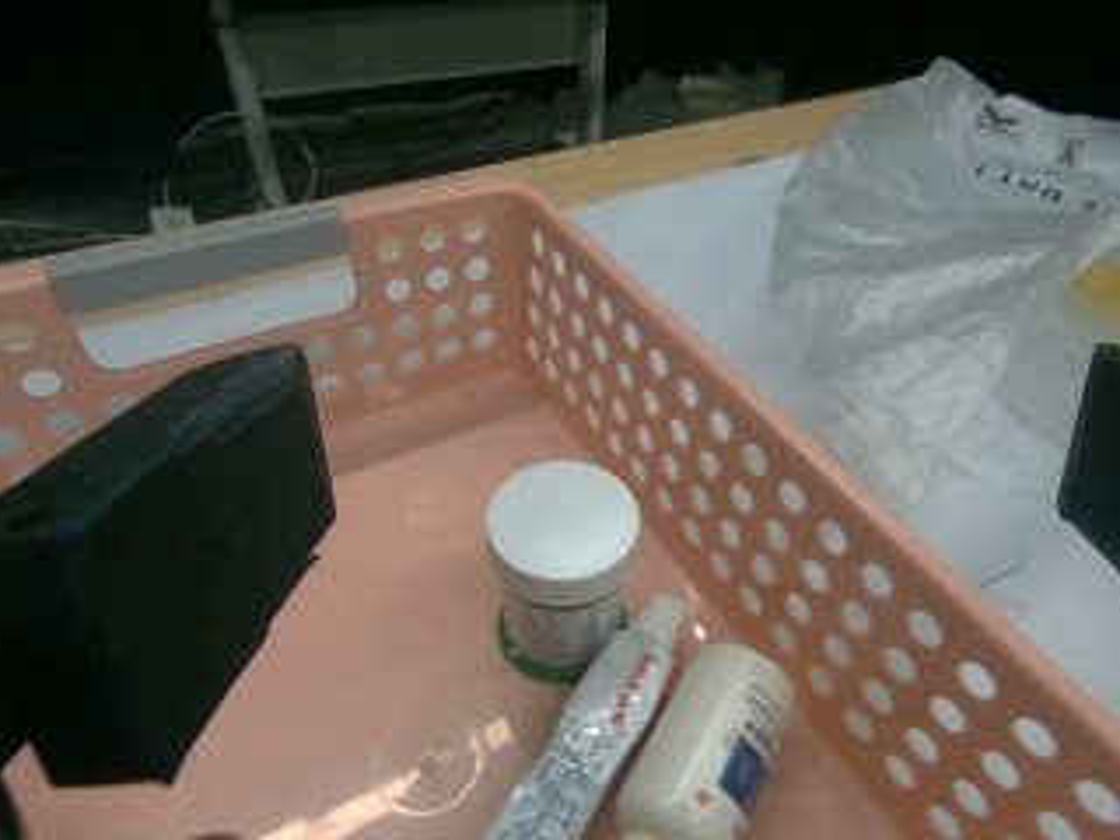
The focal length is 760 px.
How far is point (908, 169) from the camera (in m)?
0.457
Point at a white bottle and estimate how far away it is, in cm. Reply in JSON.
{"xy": [687, 799], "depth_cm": 17.6}
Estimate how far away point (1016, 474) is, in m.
0.305
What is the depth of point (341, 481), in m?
0.267
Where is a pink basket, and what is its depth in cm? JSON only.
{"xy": [502, 358], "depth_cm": 30.6}
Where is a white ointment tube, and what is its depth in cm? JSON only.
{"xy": [610, 712], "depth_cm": 20.1}
